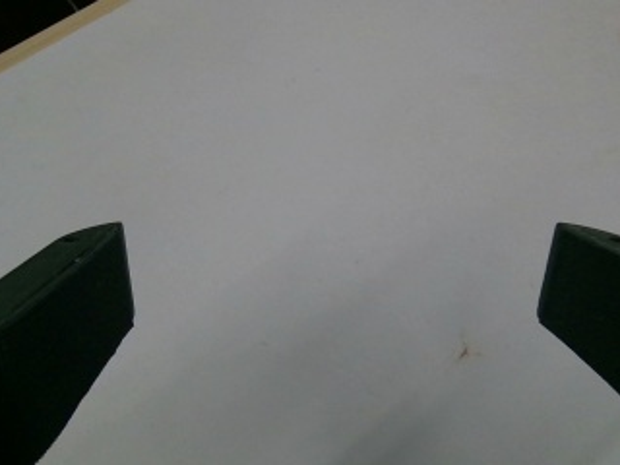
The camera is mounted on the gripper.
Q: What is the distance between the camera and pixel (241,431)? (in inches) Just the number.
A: 5.9
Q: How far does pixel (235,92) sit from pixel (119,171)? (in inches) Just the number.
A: 3.4
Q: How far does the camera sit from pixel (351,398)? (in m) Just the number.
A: 0.149
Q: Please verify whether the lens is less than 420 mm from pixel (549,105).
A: Yes.
